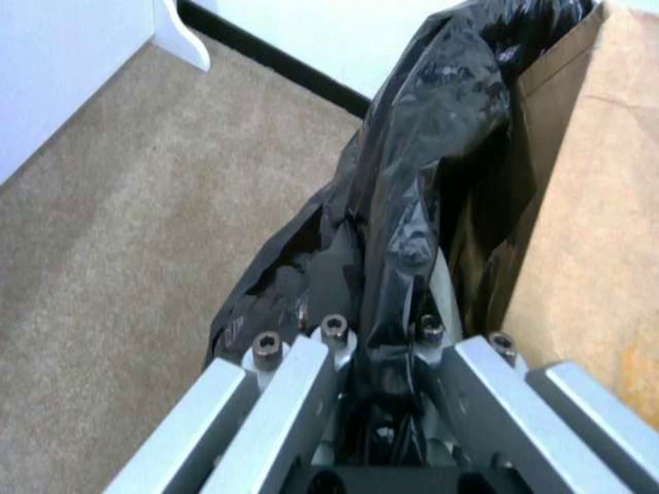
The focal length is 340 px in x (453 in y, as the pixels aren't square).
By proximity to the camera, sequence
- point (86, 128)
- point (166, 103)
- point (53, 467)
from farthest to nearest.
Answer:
point (166, 103), point (86, 128), point (53, 467)

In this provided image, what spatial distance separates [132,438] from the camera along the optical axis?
0.456 metres

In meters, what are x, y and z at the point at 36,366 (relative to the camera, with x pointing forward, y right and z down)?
(0.456, -0.403, 0.124)

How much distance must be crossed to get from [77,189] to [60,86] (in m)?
0.138

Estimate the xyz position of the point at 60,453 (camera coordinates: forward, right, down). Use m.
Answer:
(0.425, -0.346, 0.198)

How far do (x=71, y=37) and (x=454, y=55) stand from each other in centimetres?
71.2

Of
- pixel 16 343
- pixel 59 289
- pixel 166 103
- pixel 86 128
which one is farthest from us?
pixel 166 103

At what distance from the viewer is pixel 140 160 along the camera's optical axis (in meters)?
0.657

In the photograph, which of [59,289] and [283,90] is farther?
[283,90]

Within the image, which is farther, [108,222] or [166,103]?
[166,103]

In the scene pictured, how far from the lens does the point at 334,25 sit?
2.710 feet

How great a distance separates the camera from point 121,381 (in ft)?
1.579

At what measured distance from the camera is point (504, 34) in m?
0.116

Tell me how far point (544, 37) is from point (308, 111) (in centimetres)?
81.6

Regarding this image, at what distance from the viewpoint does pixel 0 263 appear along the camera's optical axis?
497 millimetres

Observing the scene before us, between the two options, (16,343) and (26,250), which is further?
(26,250)

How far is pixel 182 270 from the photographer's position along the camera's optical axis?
1.921 feet

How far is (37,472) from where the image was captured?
411 mm

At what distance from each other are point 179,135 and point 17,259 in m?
0.323

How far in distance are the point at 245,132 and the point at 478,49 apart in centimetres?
73.9

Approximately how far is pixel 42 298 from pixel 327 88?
712mm

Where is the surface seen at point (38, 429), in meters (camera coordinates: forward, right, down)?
(0.428, -0.376, 0.177)

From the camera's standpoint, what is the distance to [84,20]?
59.0cm
